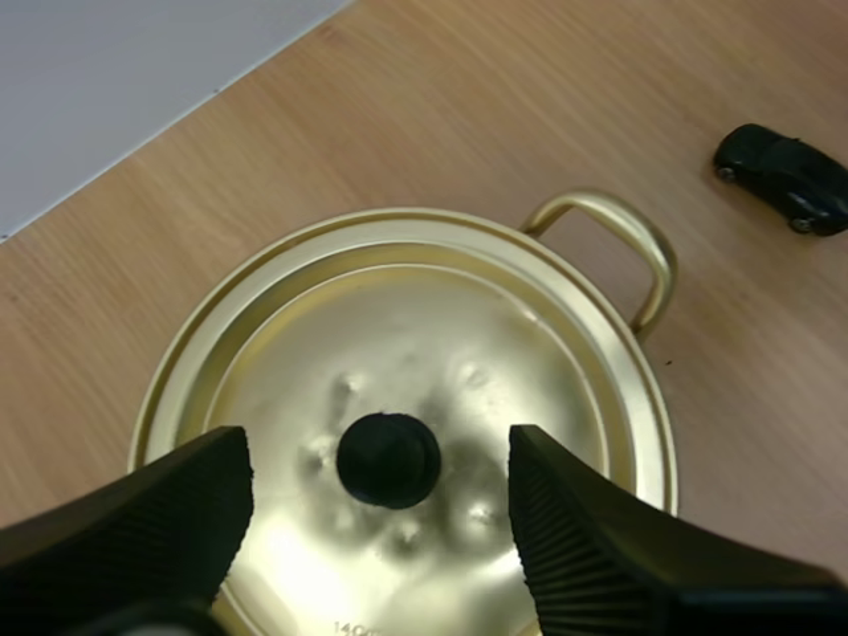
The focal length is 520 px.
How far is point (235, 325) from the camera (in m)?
0.180
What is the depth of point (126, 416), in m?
0.249
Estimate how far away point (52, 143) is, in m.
0.291
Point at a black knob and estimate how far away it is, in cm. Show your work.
Pixel: (387, 459)
Opposite edges: (335, 461), (441, 461)
Span in the image = 441 - 335 = 106 px
Real span: about 3.1 cm
Distance = focal length * real span / span in the image = 520 * 3.1 / 106 = 15.2 cm
